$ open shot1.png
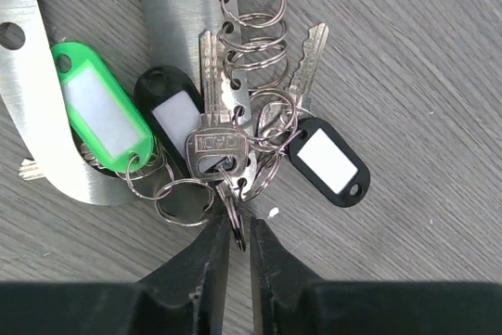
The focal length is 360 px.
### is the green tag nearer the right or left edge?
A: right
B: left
B

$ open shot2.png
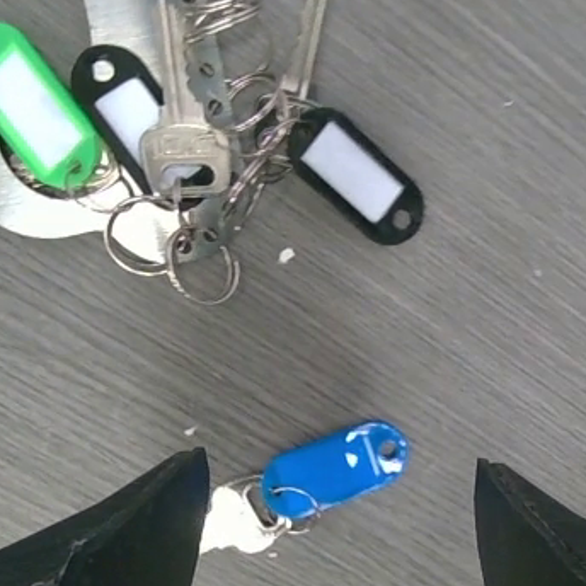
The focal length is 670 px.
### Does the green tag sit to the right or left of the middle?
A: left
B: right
A

